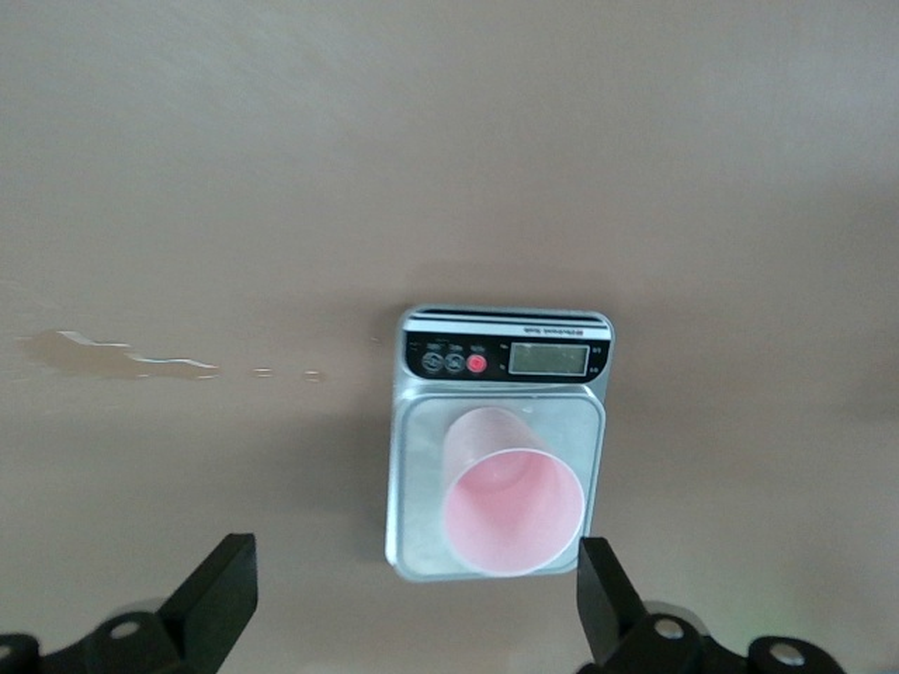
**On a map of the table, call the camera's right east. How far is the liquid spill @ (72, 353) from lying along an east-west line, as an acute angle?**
18 deg

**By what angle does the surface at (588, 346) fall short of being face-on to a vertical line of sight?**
7 deg

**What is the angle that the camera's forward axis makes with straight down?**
19 deg

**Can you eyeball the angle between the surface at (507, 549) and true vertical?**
31 deg

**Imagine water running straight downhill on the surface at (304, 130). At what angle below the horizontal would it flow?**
0 deg

